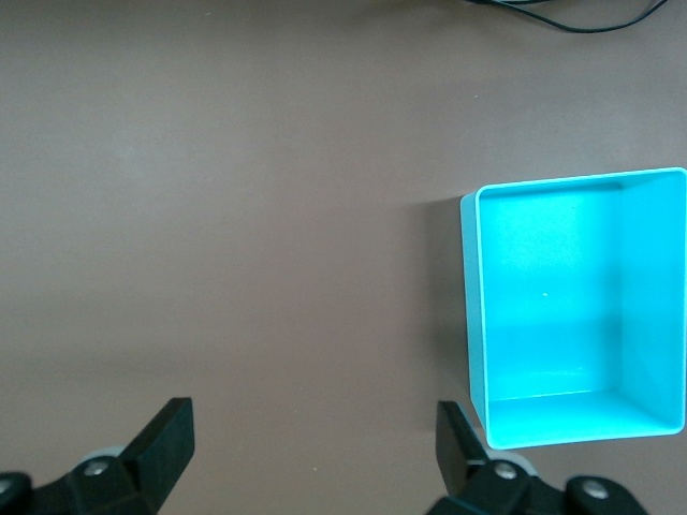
Question: Estimate how far from the lens the turquoise bin near (x=472, y=300) is. Reply in plain English.
Answer: The depth is 539 mm.

Question: what is distance of pixel (x=612, y=318) to the camera
Reply in plain English.
Answer: Pixel (x=612, y=318) sits about 582 mm away.

Question: So how far is the turquoise bin near (x=472, y=300) from pixel (x=1, y=226)? Reply in plain English.
Answer: Best guess: 651 mm.

Question: Does the gap between the lens and pixel (x=215, y=372) exceed 250 mm? (Y/N)
Answer: Y.

